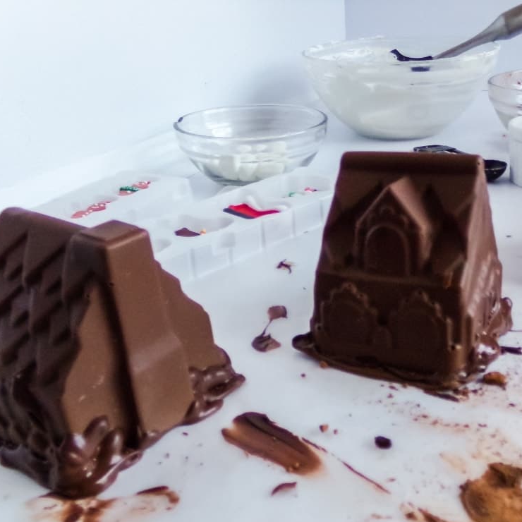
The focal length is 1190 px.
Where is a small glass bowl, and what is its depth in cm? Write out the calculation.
Position in the image: (396, 84)
Endpoints: (312, 82), (484, 84)
Span in pixels = √((484 - 312)² + (84 - 82)²) = 172 px
Actual span ≈ 13.4 cm
Distance = focal length × actual span / span in pixels = 1190 × 13.4 / 172 = 92.7 cm
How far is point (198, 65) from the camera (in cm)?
92.3
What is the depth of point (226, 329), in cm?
69.3
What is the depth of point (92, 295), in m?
0.571
